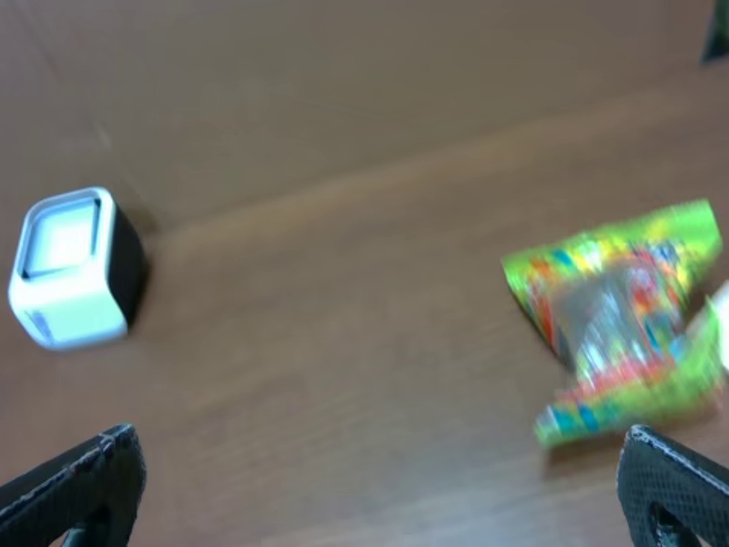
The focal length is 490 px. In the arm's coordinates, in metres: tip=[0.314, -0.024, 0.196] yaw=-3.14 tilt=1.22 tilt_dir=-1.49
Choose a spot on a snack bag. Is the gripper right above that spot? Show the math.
Snack bag: at (603, 283)
Where the gripper would land: below the image
Offset right in the image ~ 0.104 m
Offset up in the image ~ 0.160 m
Image right, in the arm's axes = (cos(yaw), sin(yaw)) = (cos(-3.14), sin(-3.14)) = (-1.000, -0.002)
Image up, in the arm's axes = (-sin(yaw), cos(yaw)) = (0.002, -1.000)
Move = offset right * image right + offset up * image up = 0.104 * (-1.000, -0.002) + 0.160 * (0.002, -1.000) = (-0.104, -0.160) m
Goal = tip + move = (0.314, -0.024) + (-0.104, -0.160) = (0.210, -0.184) m
Length of the move = sqrt((-0.104)**2 + (-0.160)**2) = 0.191 m
Lined up (within 0.02 m)? 0.191 >= 0.02, so no
